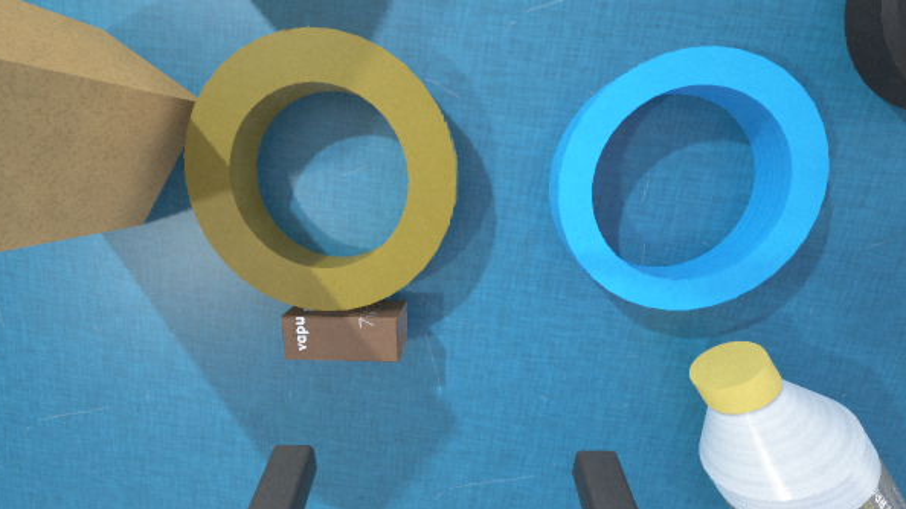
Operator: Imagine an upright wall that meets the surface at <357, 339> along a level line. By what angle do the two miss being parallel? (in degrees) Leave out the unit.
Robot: 90
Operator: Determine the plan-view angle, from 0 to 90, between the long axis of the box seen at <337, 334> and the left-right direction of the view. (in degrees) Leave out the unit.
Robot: 0
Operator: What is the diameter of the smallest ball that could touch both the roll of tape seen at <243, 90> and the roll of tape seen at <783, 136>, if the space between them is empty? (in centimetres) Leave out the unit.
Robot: 4.1
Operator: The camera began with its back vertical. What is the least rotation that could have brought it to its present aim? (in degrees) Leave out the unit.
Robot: 78
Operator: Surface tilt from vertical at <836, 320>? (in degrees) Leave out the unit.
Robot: 90
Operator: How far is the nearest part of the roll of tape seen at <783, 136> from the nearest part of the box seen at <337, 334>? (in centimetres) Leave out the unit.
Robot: 7.9
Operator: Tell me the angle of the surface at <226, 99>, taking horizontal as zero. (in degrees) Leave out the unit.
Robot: 0
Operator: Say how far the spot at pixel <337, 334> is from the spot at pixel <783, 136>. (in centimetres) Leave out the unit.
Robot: 19.6
